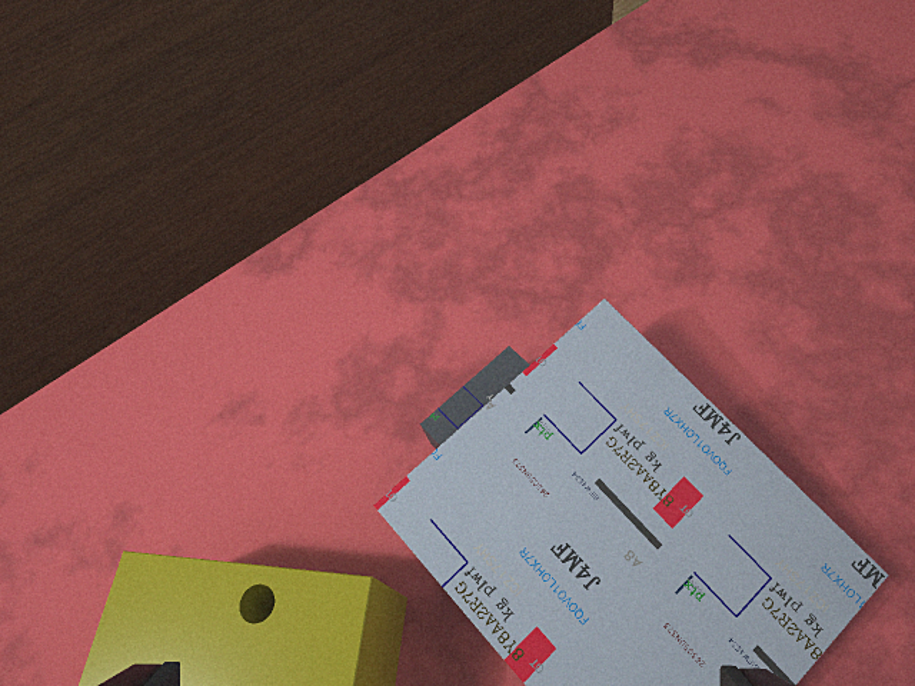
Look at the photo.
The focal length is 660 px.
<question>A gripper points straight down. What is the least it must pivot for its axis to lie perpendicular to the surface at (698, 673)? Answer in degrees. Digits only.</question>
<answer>14</answer>
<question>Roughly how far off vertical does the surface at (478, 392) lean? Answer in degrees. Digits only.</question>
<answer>90</answer>
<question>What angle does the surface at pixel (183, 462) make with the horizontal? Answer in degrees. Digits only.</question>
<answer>0</answer>
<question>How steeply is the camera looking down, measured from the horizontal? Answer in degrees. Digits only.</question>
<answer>61</answer>
